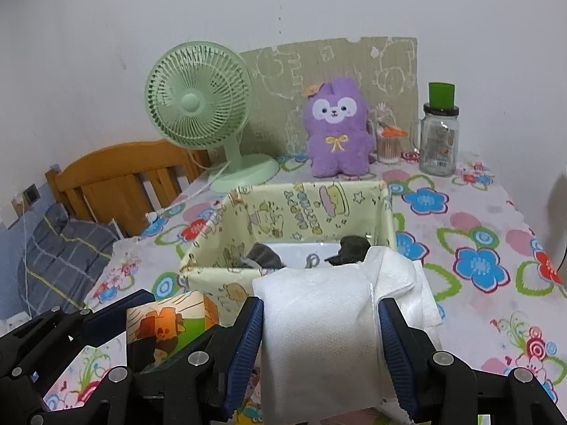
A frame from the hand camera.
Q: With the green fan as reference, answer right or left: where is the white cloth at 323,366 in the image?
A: right
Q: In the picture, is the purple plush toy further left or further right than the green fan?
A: right
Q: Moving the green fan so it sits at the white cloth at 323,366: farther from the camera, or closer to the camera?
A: closer
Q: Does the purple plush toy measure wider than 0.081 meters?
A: Yes.
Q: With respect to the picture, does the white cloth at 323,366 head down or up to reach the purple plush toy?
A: up
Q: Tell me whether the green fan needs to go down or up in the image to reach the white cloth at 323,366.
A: down
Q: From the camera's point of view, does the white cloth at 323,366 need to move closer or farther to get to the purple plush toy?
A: farther
